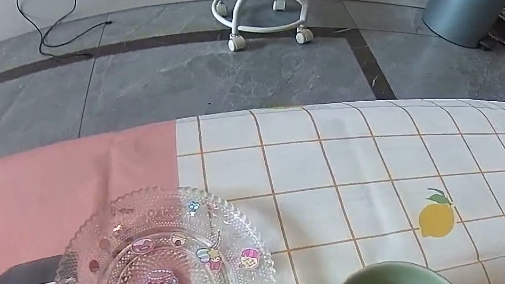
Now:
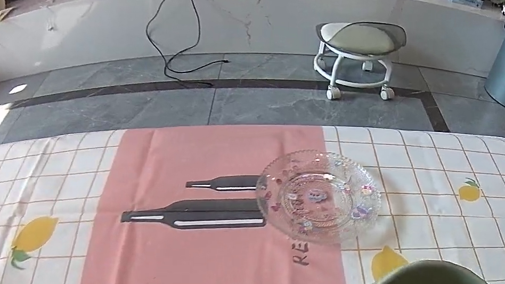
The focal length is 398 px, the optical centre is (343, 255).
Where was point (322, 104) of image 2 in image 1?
[224, 57]
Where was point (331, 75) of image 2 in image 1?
[232, 22]
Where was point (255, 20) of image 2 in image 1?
out of view
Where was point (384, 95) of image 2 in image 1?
[301, 38]
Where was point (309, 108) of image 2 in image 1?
[207, 66]
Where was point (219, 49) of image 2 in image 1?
[101, 9]
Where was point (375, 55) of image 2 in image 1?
out of view
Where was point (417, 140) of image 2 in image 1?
[341, 126]
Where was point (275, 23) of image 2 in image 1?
out of view
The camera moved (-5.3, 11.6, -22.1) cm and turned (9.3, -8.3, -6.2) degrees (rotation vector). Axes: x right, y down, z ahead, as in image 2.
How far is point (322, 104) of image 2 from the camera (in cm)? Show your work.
In image 1: (224, 57)
Lens distortion: too large to triangulate
Depth ≈ 120.9 cm
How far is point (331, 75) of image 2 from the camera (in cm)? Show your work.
In image 1: (232, 22)
Lens distortion: too large to triangulate
Depth ≈ 117.7 cm
